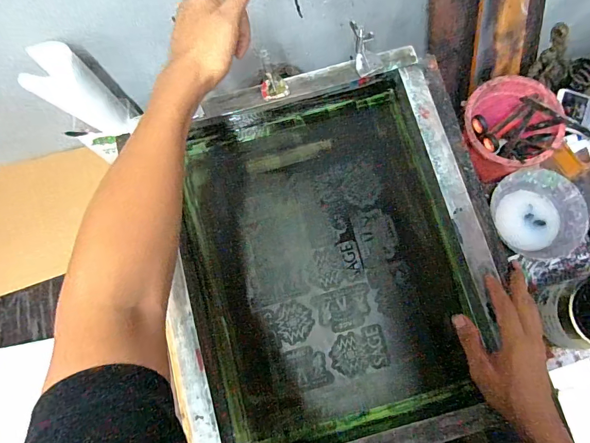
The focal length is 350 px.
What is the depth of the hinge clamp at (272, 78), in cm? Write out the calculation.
Endpoints: (264, 49), (276, 98)
True size ≈ 6.9 cm
Size in the image = sqrt((276 - 264)^2 + (98 - 49)^2) = 50 px
Distance from the camera = focal length * true size / size in the image = 350 * 6.9 / 50 = 48.3 cm
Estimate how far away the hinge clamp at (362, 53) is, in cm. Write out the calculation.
Endpoints: (355, 21), (363, 78)
True size ≈ 7.9 cm
Size in the image = sqrt((363 - 355)^2 + (78 - 21)^2) = 58 px
Distance from the camera = focal length * true size / size in the image = 350 * 7.9 / 58 = 47.7 cm
